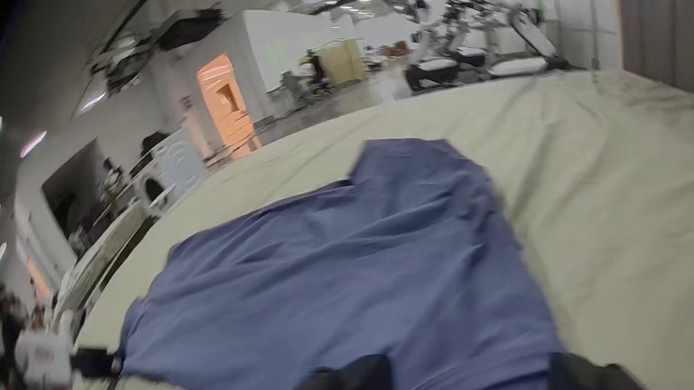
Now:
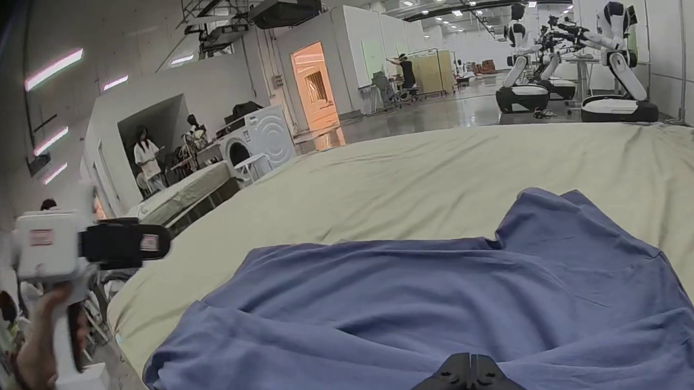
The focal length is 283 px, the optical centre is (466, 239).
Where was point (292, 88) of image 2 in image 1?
[201, 107]
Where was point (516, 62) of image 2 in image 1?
[421, 38]
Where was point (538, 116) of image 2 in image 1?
[445, 88]
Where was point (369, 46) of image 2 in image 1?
[274, 47]
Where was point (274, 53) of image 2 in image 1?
[181, 74]
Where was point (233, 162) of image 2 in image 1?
[150, 199]
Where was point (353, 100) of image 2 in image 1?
[265, 106]
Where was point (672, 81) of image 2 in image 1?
[583, 34]
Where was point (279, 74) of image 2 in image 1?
[188, 94]
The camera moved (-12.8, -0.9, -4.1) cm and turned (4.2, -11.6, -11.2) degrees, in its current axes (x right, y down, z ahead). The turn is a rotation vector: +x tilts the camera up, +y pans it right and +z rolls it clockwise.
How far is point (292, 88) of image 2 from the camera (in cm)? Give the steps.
In image 1: (201, 107)
Lens distortion: too large to triangulate
Depth by eye ~ 617.0 cm
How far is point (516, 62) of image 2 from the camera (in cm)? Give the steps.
In image 1: (421, 38)
Lens distortion: too large to triangulate
Depth by eye ~ 333.0 cm
